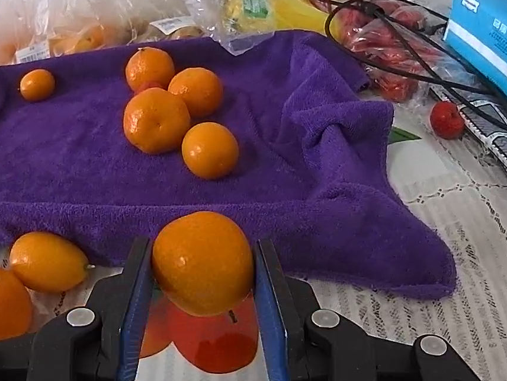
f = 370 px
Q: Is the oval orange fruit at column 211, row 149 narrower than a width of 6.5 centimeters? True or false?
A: true
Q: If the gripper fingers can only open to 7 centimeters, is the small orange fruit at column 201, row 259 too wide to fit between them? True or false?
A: false
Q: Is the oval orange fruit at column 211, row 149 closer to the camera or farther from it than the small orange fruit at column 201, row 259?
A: farther
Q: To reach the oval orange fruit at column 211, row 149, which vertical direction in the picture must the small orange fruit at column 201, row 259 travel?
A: up
